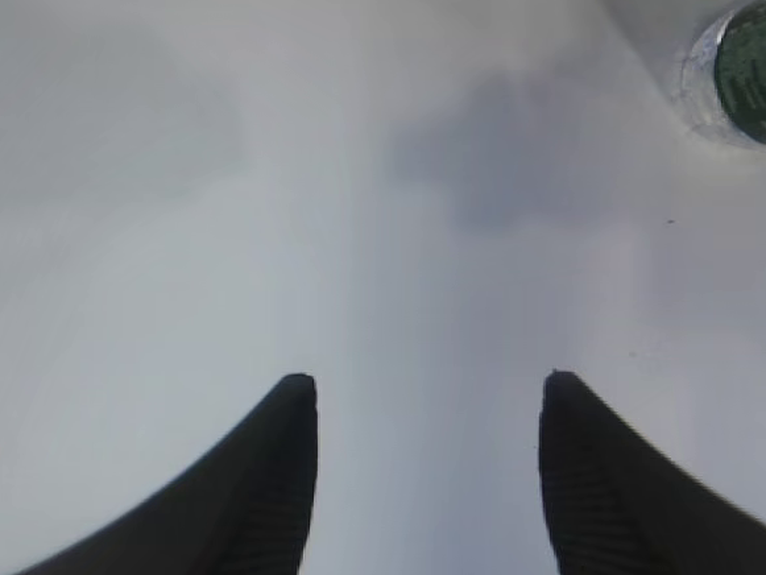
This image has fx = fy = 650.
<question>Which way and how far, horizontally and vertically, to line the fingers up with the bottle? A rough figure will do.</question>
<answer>Move 120 mm right and 43 mm up.</answer>
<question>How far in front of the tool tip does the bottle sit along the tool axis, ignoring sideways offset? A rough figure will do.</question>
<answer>About 143 mm.</answer>
